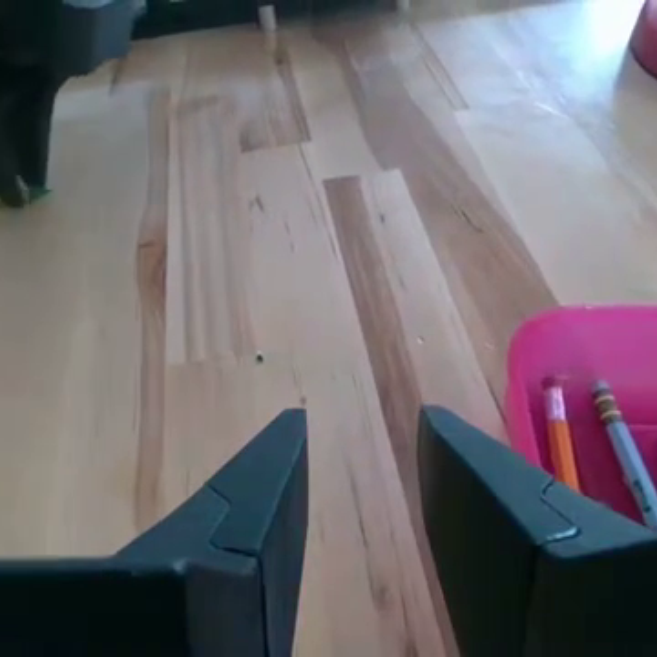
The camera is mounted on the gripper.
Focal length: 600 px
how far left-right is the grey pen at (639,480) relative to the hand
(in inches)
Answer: right 3.8 in
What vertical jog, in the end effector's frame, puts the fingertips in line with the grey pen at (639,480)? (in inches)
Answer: down 2.2 in
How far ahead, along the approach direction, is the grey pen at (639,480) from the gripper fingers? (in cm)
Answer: 6.7 cm
